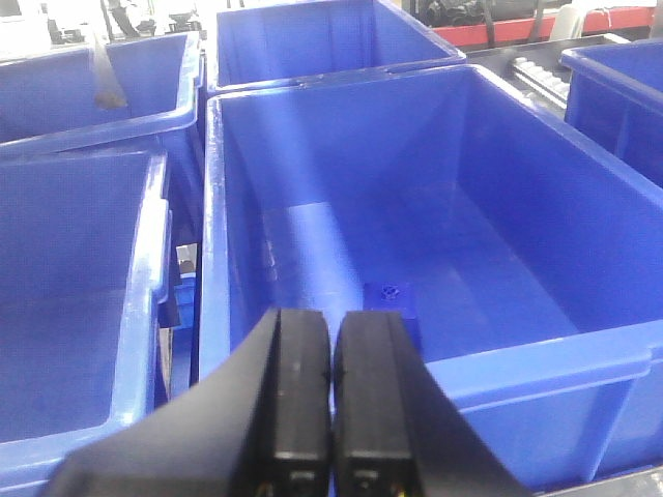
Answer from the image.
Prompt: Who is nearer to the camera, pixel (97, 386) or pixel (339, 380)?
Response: Pixel (339, 380)

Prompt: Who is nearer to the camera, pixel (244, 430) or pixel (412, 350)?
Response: Pixel (244, 430)

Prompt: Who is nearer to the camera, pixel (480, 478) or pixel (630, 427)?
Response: Pixel (480, 478)

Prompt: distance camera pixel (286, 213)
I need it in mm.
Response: 696 mm

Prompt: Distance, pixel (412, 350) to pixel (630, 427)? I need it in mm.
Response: 307 mm

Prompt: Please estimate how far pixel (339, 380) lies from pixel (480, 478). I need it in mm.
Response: 34 mm

